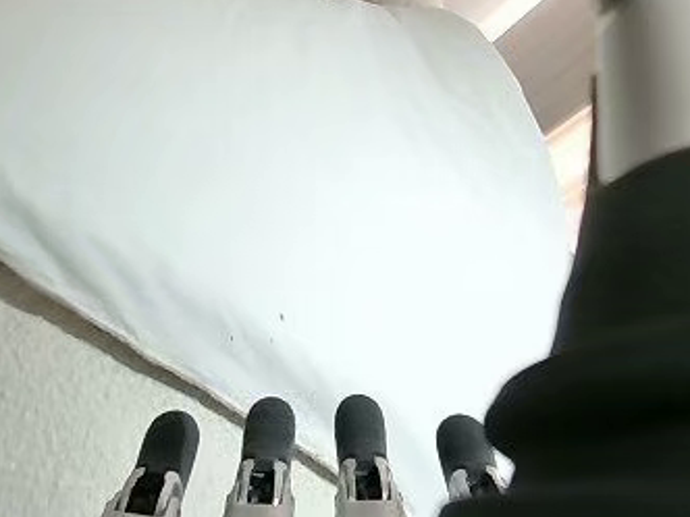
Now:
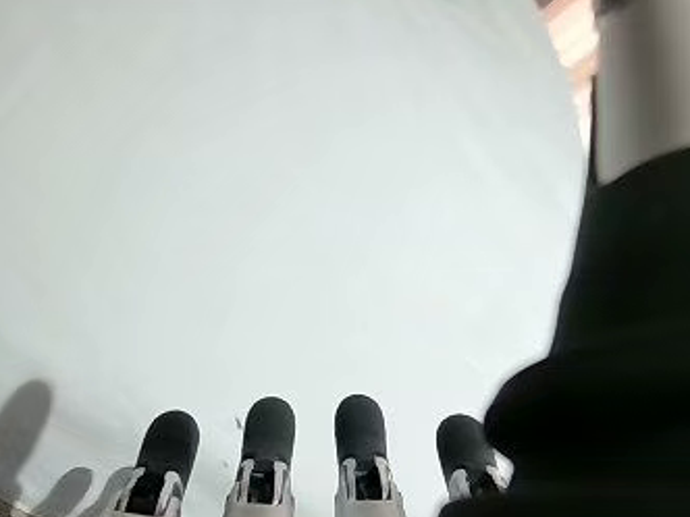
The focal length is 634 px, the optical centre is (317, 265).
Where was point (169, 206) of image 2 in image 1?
[244, 189]
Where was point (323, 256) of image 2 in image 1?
[346, 241]
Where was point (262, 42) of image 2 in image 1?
[311, 101]
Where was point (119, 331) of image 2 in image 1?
[209, 255]
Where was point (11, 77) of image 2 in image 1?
[148, 98]
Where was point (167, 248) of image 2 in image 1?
[241, 213]
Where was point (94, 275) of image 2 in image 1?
[195, 220]
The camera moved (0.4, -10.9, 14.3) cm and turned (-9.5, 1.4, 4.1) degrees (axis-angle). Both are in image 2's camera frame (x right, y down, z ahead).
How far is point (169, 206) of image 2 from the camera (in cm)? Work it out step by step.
Same point in image 1: (244, 189)
Lens distortion: small
With the camera's turn undone = (244, 189) rotated by (9.5, -1.4, -4.1) degrees = (216, 85)
Parallax in y = 85 - 206 = -121 px
Pixels from centre = 85 - 265 = -180 px
Depth = (focal length × move down - pixels from centre × move ahead) / parallax = (634 × (-10.9) - (-180) × 14.3) / (-121) = (-6910.6 - (-2574)) / (-121) = -4336.6 / (-121) = 35.8 cm
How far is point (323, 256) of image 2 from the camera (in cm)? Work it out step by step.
Same point in image 1: (346, 241)
Lens distortion: small
With the camera's turn undone = (346, 241) rotated by (9.5, -1.4, -4.1) degrees = (325, 133)
Parallax in y = 133 - 256 = -123 px
Pixels from centre = 133 - 265 = -132 px
Depth = (focal length × move down - pixels from centre × move ahead) / parallax = (634 × (-10.9) - (-132) × 14.3) / (-123) = (-6910.6 - (-1887.6)) / (-123) = -5023 / (-123) = 40.8 cm
